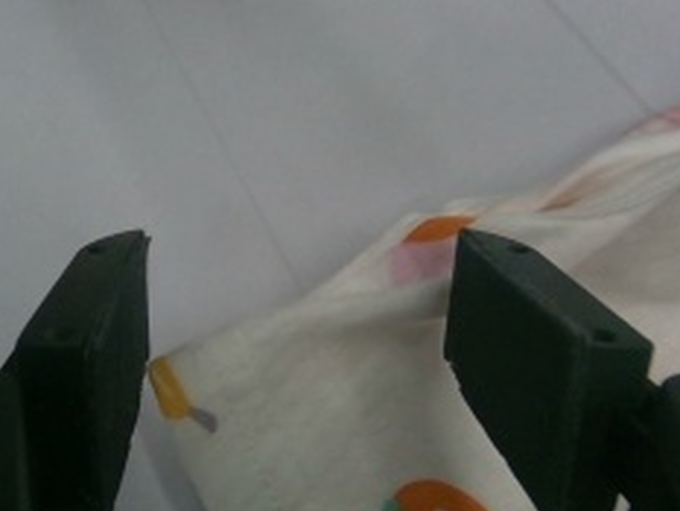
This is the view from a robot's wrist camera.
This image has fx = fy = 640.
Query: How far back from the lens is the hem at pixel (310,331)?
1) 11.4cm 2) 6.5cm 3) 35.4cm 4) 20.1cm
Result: 1)
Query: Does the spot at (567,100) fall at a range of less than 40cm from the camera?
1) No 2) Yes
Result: 2)
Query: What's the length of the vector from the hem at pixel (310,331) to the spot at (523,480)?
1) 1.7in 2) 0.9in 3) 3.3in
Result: 1)
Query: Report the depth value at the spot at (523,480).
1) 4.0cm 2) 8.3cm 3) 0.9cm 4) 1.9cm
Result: 2)
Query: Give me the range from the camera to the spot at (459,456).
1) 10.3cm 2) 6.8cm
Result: 1)
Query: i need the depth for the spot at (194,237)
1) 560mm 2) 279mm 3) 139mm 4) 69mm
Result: 3)
